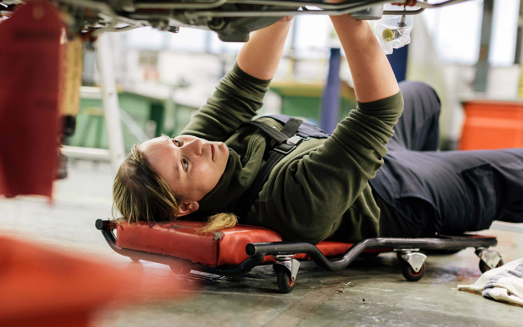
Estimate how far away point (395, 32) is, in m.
1.133
